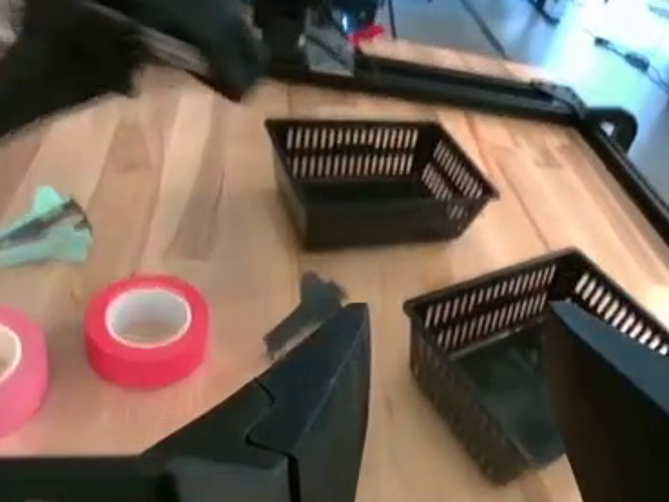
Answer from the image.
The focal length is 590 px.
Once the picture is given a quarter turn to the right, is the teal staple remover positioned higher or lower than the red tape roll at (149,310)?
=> higher
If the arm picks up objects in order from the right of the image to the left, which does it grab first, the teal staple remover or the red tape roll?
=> the red tape roll
